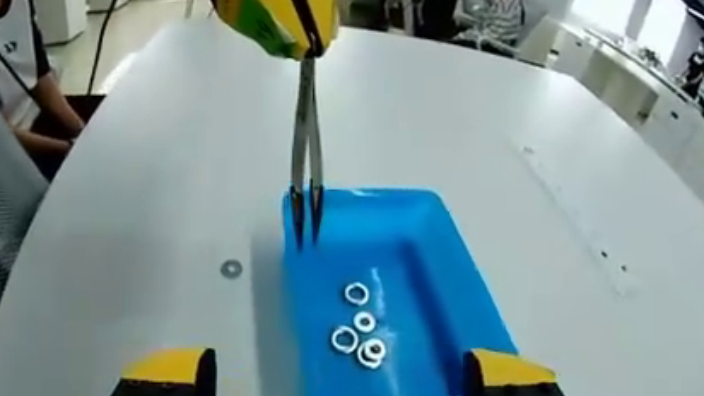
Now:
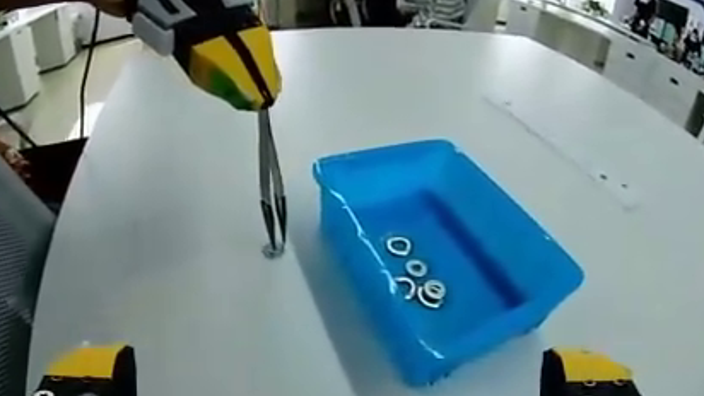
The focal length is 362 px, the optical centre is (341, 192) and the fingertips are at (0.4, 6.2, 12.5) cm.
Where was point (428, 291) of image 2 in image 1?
[367, 349]
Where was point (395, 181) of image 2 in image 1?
[374, 225]
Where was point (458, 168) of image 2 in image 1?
[441, 227]
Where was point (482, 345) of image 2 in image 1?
out of view
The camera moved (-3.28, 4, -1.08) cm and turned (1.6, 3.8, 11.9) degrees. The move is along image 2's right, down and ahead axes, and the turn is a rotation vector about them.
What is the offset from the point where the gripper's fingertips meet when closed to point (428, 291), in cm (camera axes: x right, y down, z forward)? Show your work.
Same point in image 1: (367, 349)
Lens distortion: too large to triangulate
Depth by eye ≈ 22.9 cm
Right of the camera ≈ 5.7 cm
Down from the camera ≈ 6.5 cm
Offset = (right, down, depth) - fingertips = (5.7, 6.5, 22.9) - (0.4, 6.2, 12.5) = (5.3, 0.3, 10.4) cm
Would closing now pinch that exact spot? no
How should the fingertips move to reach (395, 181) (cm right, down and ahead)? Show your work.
Same point in image 1: (374, 225)
Lens distortion: small
Without the rotation = (374, 225) rotated by (-1.6, -3.8, -11.9) degrees = (357, 230)
Disparity in y = 230 - 181 = 49 px
Pixels from centre = 230 - 192 = 38 px
Depth = (focal length · move down - pixels from centre · move ahead) / disparity = (362 · 4 - 38 · (-1.08)) / 49 = (1448 - (-41.04)) / 49 = 1489.04 / 49 = 30.4 cm
Right of the camera = (x - centre x) · depth / focal length = (395 - 341) · 30.4 / 362 = 4.5 cm
Down from the camera = (y - centre y) · depth / focal length = (181 - 192) · 30.4 / 362 = -0.9 cm
Offset = (right, down, depth) - fingertips = (4.5, -0.9, 30.4) - (0.4, 6.2, 12.5) = (4.1, -7.1, 17.9) cm
Would closing now pinch that exact spot? no
